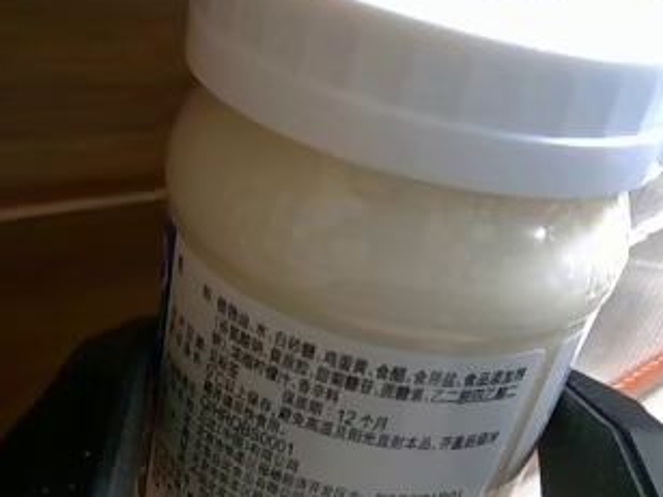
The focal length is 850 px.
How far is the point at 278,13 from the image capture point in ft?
0.226

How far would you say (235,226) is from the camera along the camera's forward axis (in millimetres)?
78

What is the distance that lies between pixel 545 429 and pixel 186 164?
55 mm

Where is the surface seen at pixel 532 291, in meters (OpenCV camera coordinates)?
(0.018, 0.004, 0.079)

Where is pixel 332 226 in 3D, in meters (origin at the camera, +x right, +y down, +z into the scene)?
(0.000, -0.002, 0.075)

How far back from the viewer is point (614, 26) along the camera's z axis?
7.6 cm

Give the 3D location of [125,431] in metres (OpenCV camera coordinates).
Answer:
(-0.021, 0.019, 0.085)

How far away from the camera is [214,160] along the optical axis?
0.080m

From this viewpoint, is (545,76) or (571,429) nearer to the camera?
(545,76)

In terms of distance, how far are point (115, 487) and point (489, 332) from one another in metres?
0.038

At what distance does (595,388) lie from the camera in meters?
0.100

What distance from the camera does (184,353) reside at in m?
0.090

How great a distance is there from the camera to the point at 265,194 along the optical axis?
7.6cm

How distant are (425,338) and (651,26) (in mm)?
35

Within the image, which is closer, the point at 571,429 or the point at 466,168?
the point at 466,168

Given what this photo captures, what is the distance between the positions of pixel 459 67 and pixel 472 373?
0.030 meters

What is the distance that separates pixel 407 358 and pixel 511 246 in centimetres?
1.4

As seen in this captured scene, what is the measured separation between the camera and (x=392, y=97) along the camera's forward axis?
68 millimetres

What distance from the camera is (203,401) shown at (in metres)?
0.089
